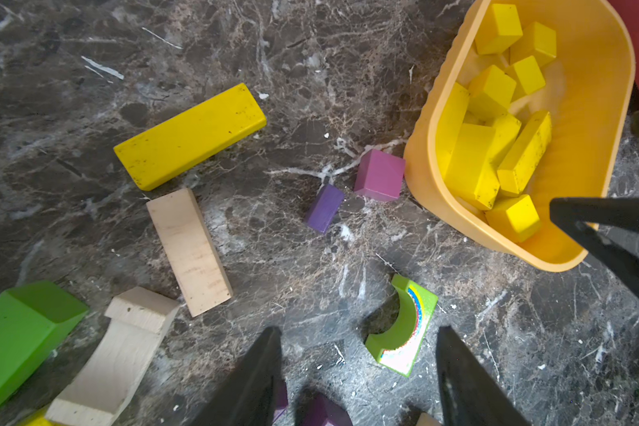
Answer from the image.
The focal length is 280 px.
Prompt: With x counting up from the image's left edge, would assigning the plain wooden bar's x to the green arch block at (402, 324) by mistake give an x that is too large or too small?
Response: too small

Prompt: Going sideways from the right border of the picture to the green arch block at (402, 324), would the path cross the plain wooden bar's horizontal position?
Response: no

